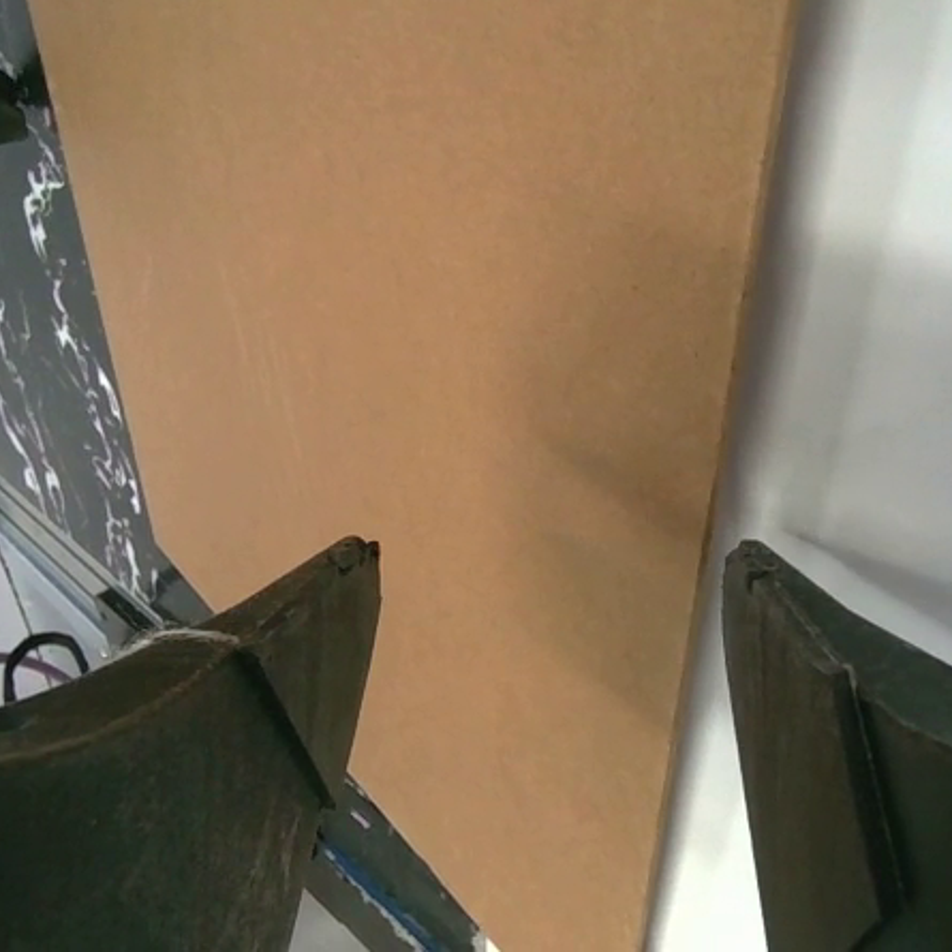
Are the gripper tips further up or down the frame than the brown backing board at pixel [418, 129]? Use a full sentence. The gripper tips are further down in the frame.
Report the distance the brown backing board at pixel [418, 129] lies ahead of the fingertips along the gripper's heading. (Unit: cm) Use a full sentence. Ignoring sideways offset, the brown backing board at pixel [418, 129] is ahead of the fingertips along the gripper's pointing direction by 7.7 cm.
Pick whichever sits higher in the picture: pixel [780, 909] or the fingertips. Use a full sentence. The fingertips are higher in the picture.
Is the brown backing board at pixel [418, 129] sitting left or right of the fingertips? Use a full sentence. Relative to my fingers, the brown backing board at pixel [418, 129] is on my left.
